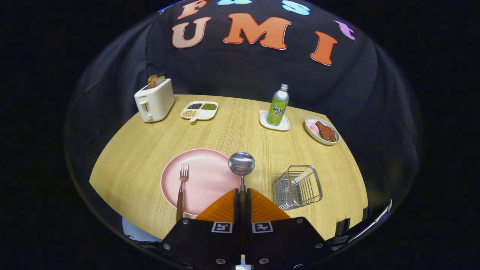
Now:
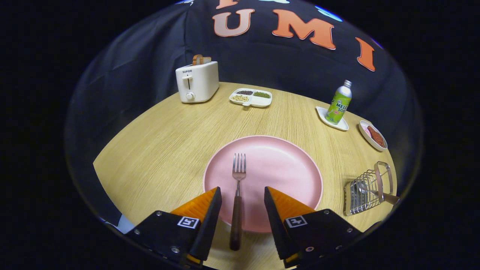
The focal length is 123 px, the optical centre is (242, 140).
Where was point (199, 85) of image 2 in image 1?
[155, 107]
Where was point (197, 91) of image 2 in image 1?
[153, 112]
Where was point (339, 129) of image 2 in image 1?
[278, 130]
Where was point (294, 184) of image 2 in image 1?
[223, 183]
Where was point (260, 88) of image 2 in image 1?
[211, 98]
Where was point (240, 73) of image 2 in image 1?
[195, 84]
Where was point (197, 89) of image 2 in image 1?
[153, 110]
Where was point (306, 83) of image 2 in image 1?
[255, 87]
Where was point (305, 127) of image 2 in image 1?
[242, 134]
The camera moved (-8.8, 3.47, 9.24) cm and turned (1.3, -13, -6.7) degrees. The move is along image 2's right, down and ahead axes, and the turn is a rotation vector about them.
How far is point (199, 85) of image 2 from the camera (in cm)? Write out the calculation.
Match in image 1: (155, 107)
Lens distortion: too large to triangulate
Depth ~ 35.4 cm
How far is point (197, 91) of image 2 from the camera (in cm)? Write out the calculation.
Match in image 1: (153, 112)
Lens distortion: too large to triangulate
Depth ~ 36.7 cm
